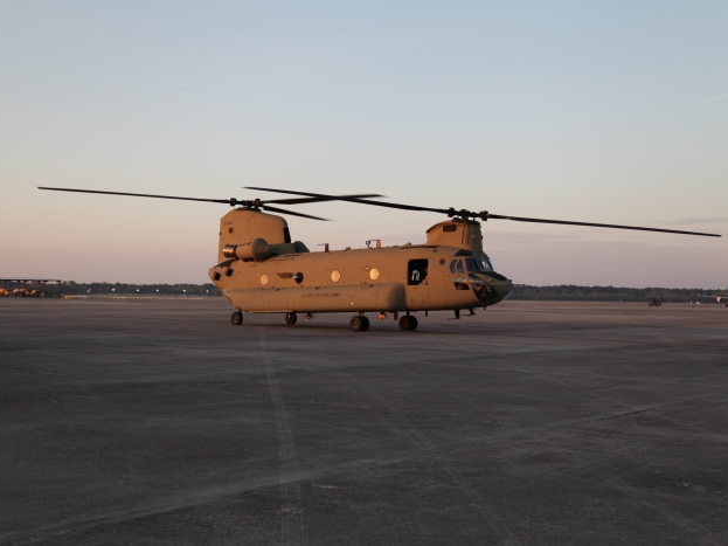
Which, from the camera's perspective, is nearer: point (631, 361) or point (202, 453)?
point (202, 453)

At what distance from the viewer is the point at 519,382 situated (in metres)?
12.2

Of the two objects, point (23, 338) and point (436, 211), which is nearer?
point (23, 338)

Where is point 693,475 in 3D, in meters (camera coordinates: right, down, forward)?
(2.83, 1.74, 6.10)

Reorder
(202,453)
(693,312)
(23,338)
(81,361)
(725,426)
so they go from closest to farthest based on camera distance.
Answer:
(202,453) → (725,426) → (81,361) → (23,338) → (693,312)

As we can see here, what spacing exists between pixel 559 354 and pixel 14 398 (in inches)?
485

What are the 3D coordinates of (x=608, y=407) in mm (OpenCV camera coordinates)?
(3347, 1842, 9721)

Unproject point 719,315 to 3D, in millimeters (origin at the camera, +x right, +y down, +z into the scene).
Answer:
(25717, 3050, 51365)

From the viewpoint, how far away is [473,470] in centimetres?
620

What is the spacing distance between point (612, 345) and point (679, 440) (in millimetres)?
13611

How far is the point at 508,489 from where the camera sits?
18.4ft

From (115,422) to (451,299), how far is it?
18050mm

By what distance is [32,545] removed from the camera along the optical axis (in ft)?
14.0

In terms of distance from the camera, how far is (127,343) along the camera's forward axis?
19.8m

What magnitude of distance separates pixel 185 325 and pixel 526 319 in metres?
18.6

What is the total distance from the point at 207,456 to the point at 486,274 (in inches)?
762

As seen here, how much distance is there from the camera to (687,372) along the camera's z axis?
46.1 feet

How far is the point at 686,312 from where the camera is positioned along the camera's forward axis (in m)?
57.1

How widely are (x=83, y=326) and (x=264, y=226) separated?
8688mm

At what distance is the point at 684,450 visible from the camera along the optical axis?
7065 mm

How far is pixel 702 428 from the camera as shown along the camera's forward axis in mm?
8284

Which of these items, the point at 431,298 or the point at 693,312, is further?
the point at 693,312

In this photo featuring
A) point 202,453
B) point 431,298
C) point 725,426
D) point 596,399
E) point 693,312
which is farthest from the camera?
point 693,312
